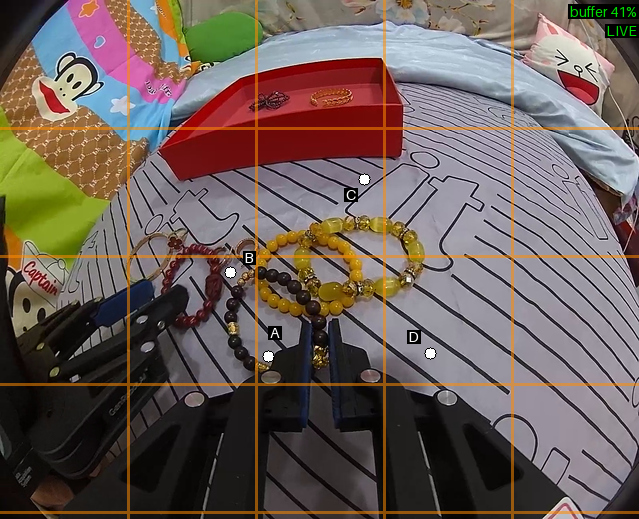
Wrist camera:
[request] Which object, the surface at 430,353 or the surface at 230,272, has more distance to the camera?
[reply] The surface at 230,272
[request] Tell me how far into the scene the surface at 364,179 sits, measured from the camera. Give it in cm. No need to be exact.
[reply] 18 cm
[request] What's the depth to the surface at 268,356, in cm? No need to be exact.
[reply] 12 cm
